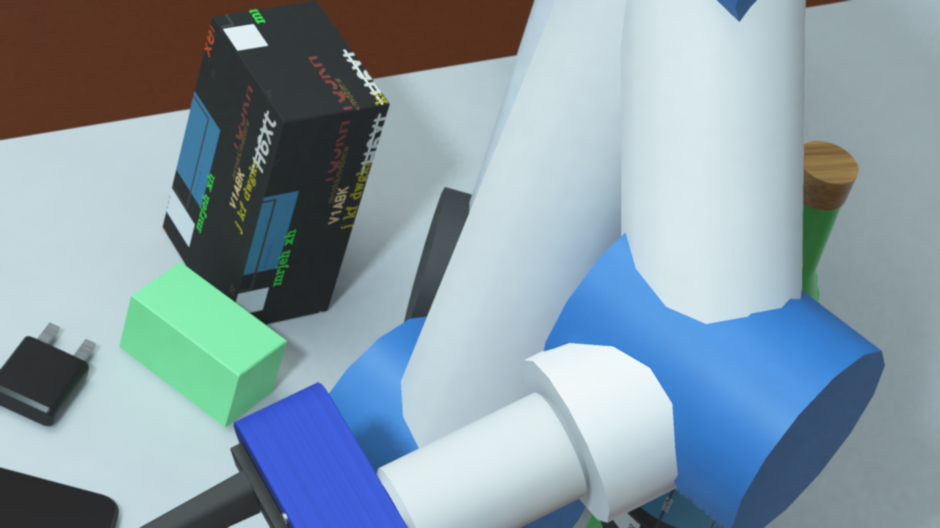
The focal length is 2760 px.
> Estimate the distance between the camera and the point at (211, 340).
(A) 1.48 meters
(B) 13.25 meters
(C) 3.07 meters
(D) 6.38 meters
A
> How far is it from the charger located at (42, 377) over to the box located at (274, 160)?
(A) 0.17 meters
(B) 0.28 meters
A
> Figure out the depth difference between the box located at (274, 160) and the closer point at (241, 427)
(A) 0.31 meters
(B) 0.22 meters
A
> Let me know the depth of the point at (171, 193).
(A) 1.57 meters
(B) 2.50 meters
A
> Length of the straight line joining the point at (587, 311) and the point at (241, 278)?
(A) 0.42 meters
(B) 0.10 meters
(C) 0.20 meters
A
> What's the depth to the charger located at (42, 377)?
(A) 1.47 meters
(B) 5.93 meters
(C) 3.72 meters
(D) 2.34 meters
A
